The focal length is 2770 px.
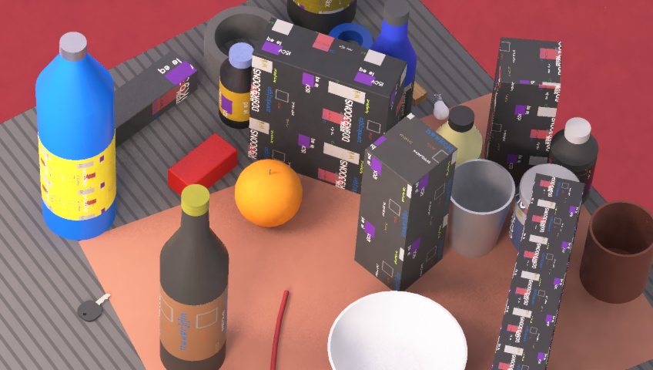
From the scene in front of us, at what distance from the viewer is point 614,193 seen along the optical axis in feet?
13.976

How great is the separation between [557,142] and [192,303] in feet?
1.689

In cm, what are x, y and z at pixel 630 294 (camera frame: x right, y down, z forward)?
(35.6, 12.8, 324.6)

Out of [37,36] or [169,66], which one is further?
[37,36]

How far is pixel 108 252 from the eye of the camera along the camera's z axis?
10.716 feet

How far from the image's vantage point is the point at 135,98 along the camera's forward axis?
11.024 feet

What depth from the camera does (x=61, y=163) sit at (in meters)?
3.159

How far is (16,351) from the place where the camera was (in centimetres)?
317.7

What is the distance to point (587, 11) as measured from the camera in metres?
4.481

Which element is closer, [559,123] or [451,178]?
[451,178]

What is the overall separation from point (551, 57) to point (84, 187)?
562mm

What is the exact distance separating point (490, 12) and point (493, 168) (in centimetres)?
125.1

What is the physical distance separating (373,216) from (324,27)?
37.9 cm

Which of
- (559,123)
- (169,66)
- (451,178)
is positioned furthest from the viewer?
(559,123)

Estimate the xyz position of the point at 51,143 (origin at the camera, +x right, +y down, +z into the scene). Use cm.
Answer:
(-31.1, -4.7, 314.0)

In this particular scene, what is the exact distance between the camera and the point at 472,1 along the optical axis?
4481 mm

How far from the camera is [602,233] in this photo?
3271mm

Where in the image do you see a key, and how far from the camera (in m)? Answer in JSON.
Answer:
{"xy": [92, 309], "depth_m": 3.212}
